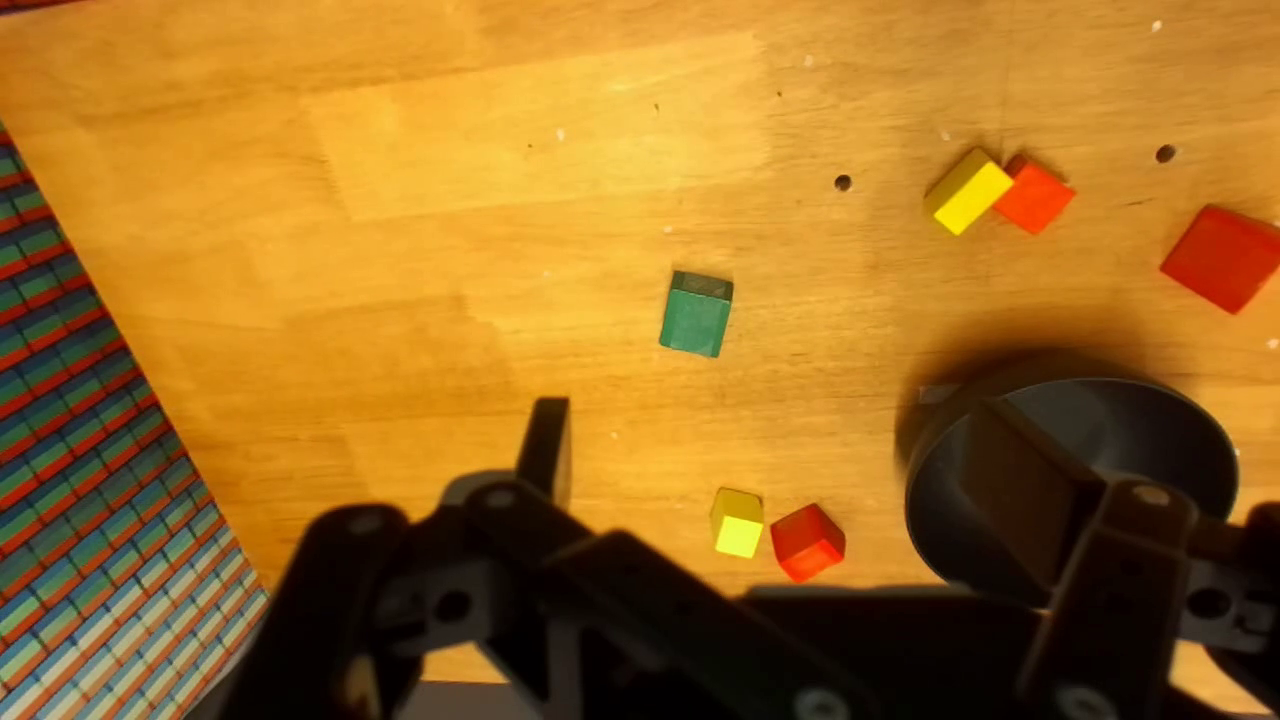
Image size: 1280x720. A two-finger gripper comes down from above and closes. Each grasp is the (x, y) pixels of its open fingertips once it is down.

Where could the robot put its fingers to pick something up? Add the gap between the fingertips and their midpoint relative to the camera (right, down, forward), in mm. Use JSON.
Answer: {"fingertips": [[788, 500], [849, 557]], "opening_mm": 68, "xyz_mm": [126, 119, 526]}

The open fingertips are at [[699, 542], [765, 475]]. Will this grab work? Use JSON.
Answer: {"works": true}

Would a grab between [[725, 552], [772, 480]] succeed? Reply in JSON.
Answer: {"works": true}

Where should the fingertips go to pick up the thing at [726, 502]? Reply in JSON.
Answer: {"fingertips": [[698, 505], [772, 522]]}

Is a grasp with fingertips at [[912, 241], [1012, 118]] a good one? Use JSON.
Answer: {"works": true}

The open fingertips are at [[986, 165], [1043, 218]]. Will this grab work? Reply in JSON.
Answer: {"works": false, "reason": "finger_hits_object"}

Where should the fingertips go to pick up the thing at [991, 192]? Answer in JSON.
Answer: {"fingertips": [[919, 157], [1003, 214]]}

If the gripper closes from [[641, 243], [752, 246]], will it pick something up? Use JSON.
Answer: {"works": false, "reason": "misses"}

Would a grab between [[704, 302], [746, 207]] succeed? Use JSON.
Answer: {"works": false, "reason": "finger_hits_object"}

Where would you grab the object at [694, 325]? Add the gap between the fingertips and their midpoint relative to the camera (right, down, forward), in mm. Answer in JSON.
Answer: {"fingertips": [[651, 297], [743, 317]], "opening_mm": 58, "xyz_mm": [34, -35, 452]}

